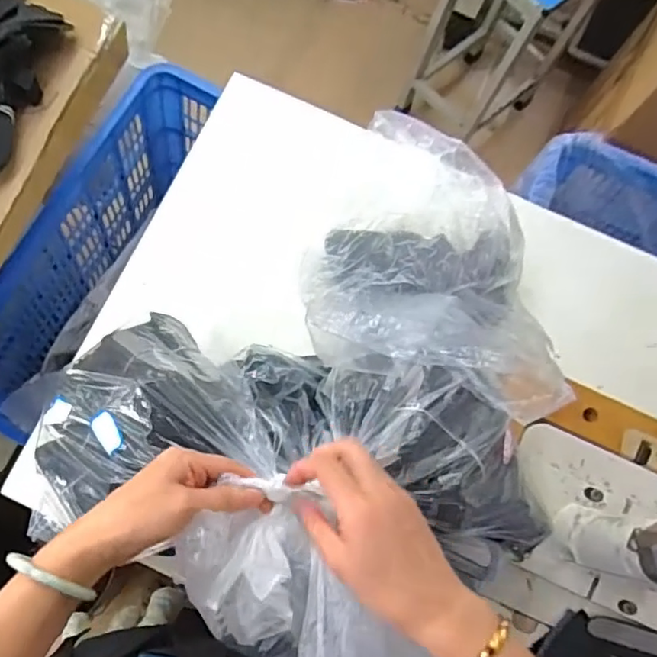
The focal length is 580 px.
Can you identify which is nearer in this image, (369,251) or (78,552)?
(78,552)

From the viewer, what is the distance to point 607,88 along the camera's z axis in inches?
58.99

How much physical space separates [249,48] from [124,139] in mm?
800

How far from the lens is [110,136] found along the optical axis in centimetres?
86.9

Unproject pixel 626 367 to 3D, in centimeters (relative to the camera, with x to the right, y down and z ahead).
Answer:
(32.4, 5.4, 72.5)

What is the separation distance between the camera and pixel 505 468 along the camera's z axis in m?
0.498

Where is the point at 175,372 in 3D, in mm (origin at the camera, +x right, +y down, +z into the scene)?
(-119, 35, 435)

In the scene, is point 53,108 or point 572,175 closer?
point 53,108

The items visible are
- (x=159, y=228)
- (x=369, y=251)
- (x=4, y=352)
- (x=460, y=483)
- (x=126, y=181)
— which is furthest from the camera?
(x=126, y=181)

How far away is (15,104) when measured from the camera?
0.612 metres

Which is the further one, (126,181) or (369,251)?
(126,181)

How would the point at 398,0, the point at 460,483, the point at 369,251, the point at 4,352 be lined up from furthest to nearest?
1. the point at 398,0
2. the point at 4,352
3. the point at 369,251
4. the point at 460,483

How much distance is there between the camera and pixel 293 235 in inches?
24.98

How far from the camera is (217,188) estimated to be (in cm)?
65.1

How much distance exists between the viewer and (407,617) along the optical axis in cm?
32.7

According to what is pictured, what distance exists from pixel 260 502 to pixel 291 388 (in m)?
0.117

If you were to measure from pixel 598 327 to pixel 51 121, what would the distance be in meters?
0.654

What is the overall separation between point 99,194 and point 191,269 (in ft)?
1.229

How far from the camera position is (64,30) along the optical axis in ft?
2.180

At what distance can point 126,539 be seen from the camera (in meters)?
0.334

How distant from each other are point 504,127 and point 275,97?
1.228 meters

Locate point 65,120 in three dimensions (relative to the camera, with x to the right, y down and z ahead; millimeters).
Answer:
(-289, -221, 642)

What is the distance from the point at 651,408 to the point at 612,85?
39.33 inches
